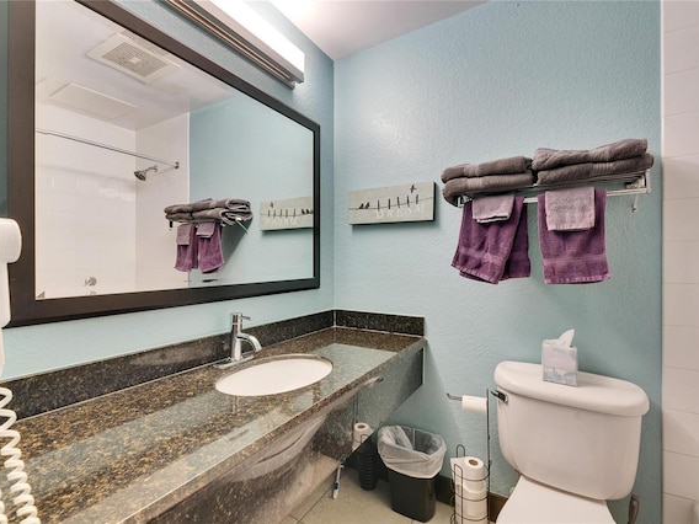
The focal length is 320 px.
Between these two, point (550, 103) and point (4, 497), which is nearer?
point (4, 497)

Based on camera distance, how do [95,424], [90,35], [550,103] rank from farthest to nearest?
[550,103] > [90,35] > [95,424]

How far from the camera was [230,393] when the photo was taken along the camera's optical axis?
103 centimetres

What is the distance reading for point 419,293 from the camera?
1567mm

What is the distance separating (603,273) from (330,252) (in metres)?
1.22

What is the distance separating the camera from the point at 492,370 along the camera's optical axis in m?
1.39

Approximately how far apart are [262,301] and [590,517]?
134cm

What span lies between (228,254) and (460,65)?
52.6 inches

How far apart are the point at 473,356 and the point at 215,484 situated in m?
1.16

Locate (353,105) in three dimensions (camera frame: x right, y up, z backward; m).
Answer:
(0.03, 0.86, -1.77)

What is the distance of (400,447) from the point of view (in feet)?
4.77

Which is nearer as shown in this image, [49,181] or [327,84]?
[49,181]

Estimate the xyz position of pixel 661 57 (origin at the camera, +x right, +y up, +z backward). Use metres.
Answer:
(1.10, 0.72, -1.10)

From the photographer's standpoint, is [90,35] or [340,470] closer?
[90,35]

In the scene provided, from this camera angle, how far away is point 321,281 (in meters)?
1.73

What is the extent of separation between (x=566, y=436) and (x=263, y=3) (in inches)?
81.2

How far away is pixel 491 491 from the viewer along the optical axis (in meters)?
1.39

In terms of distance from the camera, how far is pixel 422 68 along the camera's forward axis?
1.57 metres

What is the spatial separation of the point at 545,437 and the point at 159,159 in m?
1.58

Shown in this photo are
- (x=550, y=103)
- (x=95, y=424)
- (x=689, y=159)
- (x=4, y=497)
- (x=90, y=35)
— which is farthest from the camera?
(x=550, y=103)

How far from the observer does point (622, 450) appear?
0.99 m

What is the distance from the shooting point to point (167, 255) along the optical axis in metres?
1.07

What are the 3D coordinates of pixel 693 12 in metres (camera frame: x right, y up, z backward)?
(1.17, 0.84, -1.05)
